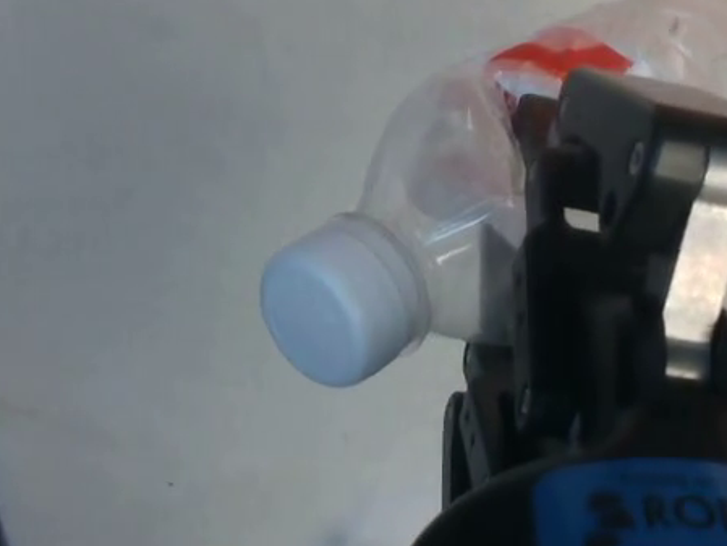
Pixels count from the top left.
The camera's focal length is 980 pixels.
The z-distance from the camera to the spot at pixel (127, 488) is 0.691 meters.
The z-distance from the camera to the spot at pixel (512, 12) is 0.461 meters.
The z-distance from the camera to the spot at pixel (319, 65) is 0.478 meters.
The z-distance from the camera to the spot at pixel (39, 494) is 0.694 meters.
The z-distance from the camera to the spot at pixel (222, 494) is 0.698 meters.
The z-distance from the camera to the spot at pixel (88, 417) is 0.643 meters.
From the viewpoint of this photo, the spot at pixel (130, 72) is 0.481 meters away.
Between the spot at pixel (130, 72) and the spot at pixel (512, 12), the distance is 0.182 meters.
